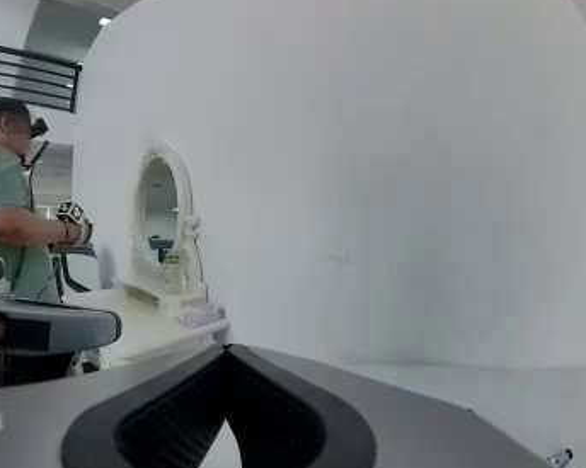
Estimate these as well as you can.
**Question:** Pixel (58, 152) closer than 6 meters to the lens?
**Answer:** Yes

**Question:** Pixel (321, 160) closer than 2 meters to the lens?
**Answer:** Yes

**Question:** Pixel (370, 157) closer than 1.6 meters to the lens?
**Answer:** Yes

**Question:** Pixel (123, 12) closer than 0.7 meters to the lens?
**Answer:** No

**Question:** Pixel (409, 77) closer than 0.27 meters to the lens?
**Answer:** No

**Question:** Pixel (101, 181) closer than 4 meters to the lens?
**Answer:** Yes

